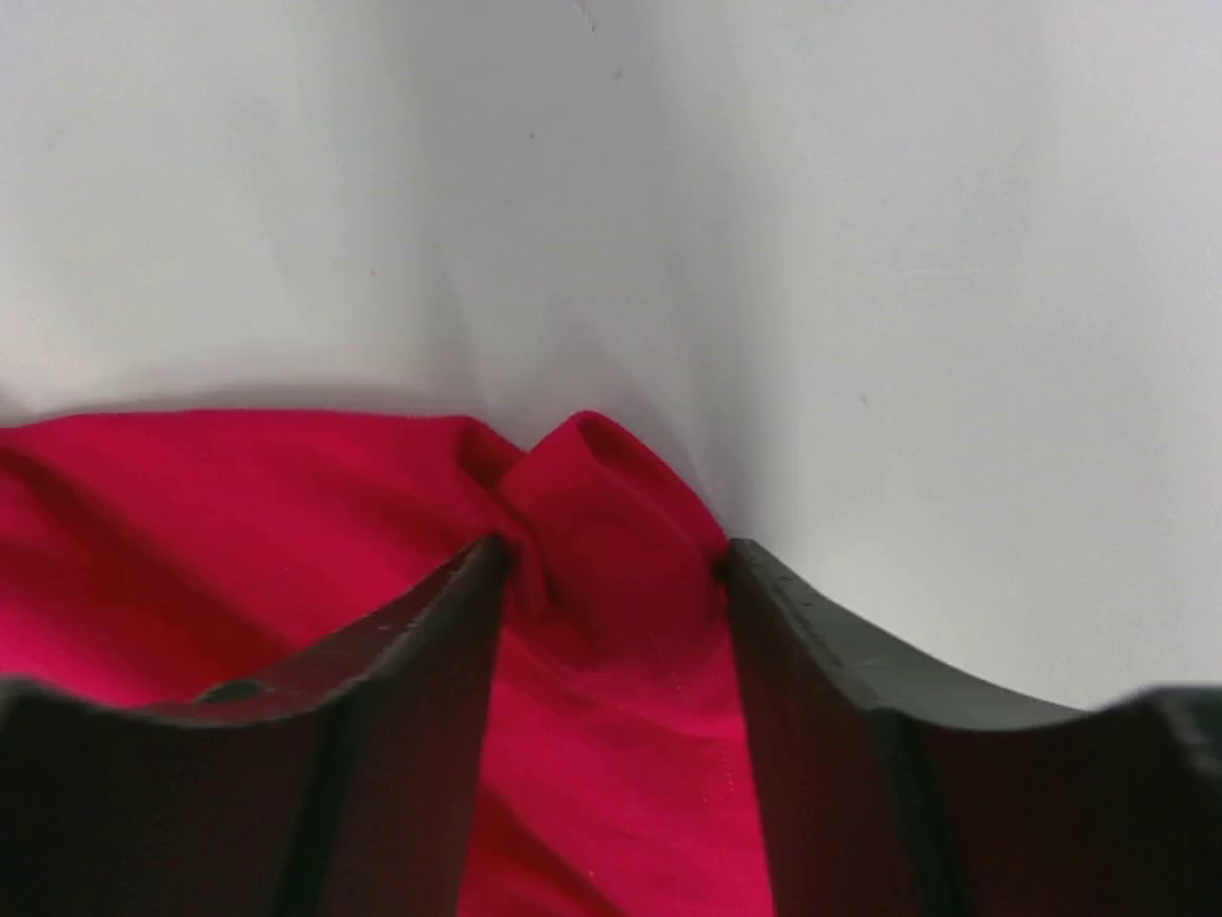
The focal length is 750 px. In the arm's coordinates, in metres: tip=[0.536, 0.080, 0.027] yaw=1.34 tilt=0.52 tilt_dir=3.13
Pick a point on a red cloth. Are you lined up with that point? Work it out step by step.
Red cloth: at (621, 518)
Where the gripper would land: (613, 548)
Offset right in the picture ≈ 0.003 m
Offset up in the picture ≈ 0.011 m
Picture right, in the arm's axes = (cos(yaw), sin(yaw)) = (cos(1.34), sin(1.34)) = (0.229, 0.973)
Picture up, in the arm's axes = (-sin(yaw), cos(yaw)) = (-0.973, 0.229)
Move = offset right · picture right + offset up · picture up = 0.003 · (0.229, 0.973) + 0.011 · (-0.973, 0.229) = (-0.010, 0.005) m
Goal = tip + move = (0.536, 0.080) + (-0.010, 0.005) = (0.526, 0.085) m
Length of the move = √((-0.010)² + 0.005²) = 0.011 m
Lined up (within 0.02 m)? 0.011 < 0.02, so yes
